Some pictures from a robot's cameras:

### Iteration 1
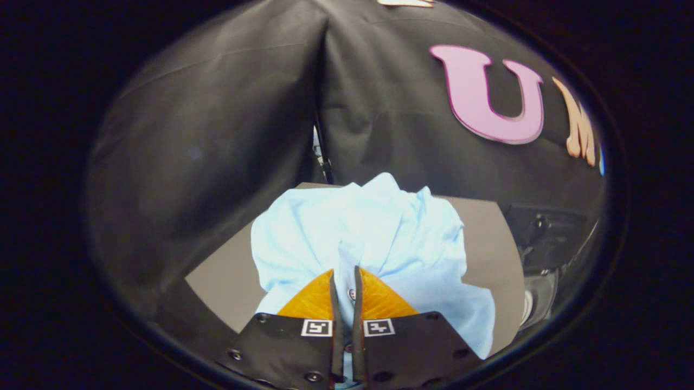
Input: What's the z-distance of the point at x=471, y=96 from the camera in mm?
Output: 263

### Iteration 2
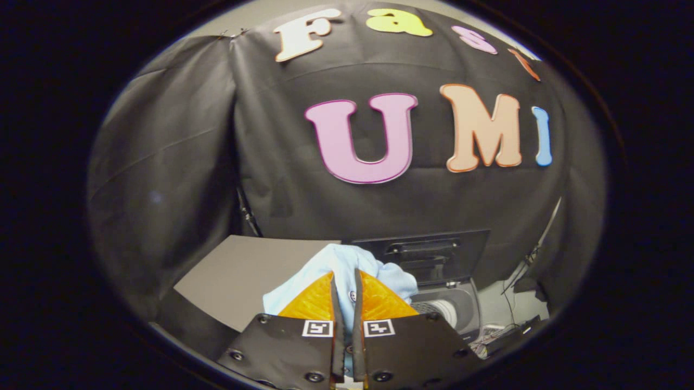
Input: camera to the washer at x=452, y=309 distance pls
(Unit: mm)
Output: 361
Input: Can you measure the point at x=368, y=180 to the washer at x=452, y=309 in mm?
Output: 528

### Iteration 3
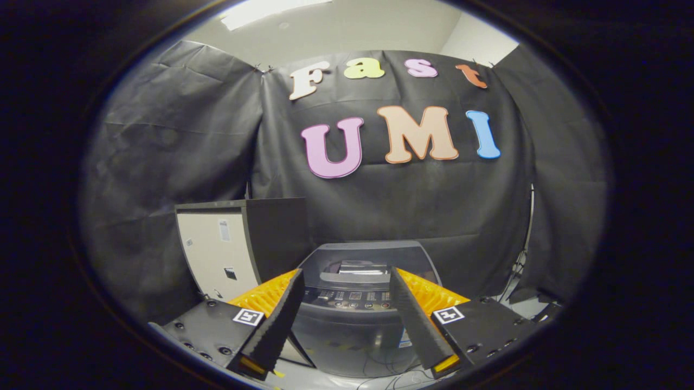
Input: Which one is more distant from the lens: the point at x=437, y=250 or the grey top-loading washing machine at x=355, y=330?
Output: point at x=437, y=250
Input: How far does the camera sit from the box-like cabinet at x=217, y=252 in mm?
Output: 344
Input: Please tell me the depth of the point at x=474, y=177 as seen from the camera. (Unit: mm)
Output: 648
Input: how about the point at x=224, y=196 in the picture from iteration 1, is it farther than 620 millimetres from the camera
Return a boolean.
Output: false
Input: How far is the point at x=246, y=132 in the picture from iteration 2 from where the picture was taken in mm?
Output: 478
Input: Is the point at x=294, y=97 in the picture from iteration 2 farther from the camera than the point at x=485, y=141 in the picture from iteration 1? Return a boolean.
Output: true
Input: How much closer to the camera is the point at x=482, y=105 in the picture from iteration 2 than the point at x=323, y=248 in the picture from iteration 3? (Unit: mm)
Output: 262
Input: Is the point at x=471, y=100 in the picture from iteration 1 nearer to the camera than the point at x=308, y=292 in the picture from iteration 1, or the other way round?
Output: point at x=308, y=292 in the picture from iteration 1
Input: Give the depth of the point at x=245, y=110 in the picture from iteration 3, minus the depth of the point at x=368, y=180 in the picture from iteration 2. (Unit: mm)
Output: 202
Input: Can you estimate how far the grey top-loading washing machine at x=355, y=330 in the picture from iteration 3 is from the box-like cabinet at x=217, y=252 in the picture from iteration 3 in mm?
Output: 392
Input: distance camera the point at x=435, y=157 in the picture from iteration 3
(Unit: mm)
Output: 671
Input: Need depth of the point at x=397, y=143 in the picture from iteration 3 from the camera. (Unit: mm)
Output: 691
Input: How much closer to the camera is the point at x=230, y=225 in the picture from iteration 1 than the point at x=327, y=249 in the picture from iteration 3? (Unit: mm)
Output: 291
